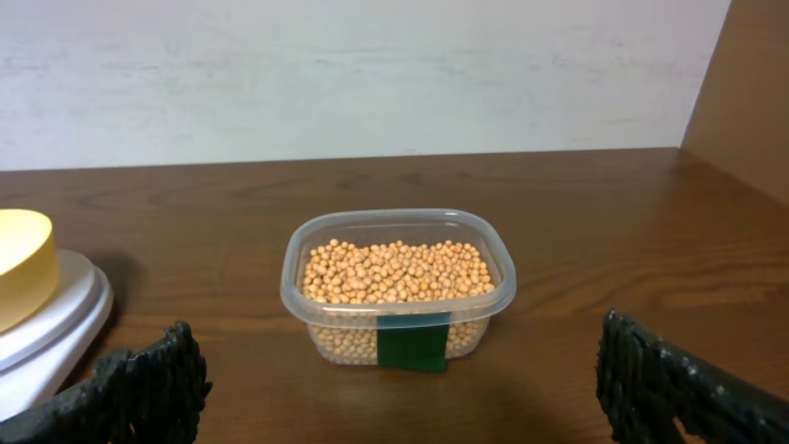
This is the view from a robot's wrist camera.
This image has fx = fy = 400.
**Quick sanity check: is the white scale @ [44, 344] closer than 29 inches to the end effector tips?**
Yes.

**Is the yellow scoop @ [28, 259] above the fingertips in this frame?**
Yes.

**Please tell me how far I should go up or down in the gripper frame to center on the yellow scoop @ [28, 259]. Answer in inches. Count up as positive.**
-2.5

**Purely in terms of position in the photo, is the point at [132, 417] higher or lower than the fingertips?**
Lower.

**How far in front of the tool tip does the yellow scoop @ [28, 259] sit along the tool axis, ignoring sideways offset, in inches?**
6.1

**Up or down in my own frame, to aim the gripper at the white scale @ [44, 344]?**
down

